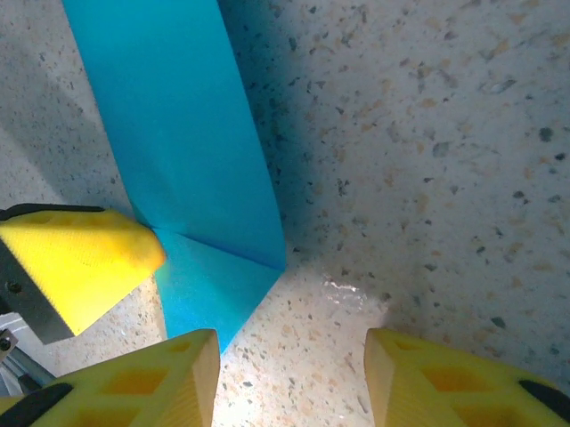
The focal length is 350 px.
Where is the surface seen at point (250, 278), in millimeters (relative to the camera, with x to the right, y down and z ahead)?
(-12, 20, 116)

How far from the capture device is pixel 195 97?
0.10 metres

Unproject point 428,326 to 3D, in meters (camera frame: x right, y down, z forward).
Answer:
(0.036, 0.027, 0.087)

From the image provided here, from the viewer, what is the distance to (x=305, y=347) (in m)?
0.12

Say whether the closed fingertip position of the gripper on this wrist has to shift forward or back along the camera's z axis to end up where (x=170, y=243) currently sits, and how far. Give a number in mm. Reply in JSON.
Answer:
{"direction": "forward", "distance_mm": 47}

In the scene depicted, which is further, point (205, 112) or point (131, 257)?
point (131, 257)

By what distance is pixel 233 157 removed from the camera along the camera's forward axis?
0.10m

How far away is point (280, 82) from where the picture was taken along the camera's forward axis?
0.09m

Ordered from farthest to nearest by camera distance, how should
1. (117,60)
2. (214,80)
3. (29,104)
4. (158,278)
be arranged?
(29,104) → (158,278) → (117,60) → (214,80)

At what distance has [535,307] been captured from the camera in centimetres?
7.1

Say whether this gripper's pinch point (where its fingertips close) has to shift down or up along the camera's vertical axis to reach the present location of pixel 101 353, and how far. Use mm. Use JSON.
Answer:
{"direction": "down", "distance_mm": 64}

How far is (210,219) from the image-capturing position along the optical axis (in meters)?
0.12

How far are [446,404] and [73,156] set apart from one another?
7.84 inches

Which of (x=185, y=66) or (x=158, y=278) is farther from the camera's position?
(x=158, y=278)

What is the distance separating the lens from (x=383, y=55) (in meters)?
0.07

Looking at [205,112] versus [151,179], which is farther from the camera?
[151,179]

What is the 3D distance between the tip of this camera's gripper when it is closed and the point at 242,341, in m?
0.05

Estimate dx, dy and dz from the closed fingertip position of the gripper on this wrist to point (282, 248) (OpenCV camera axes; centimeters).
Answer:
(-0.2, -2.5, 0.8)

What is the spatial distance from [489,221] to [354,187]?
0.03m

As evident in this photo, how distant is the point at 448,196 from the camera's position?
0.246 feet

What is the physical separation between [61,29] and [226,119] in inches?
4.49

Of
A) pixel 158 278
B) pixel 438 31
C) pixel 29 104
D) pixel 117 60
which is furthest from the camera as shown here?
pixel 29 104

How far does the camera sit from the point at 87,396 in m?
0.06

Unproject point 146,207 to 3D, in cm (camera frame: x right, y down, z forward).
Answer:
(-5.8, -0.4, 14.5)

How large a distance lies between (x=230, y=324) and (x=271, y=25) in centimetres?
10.1

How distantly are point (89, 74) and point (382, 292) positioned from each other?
0.14m

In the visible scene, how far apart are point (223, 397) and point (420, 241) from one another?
12.5cm
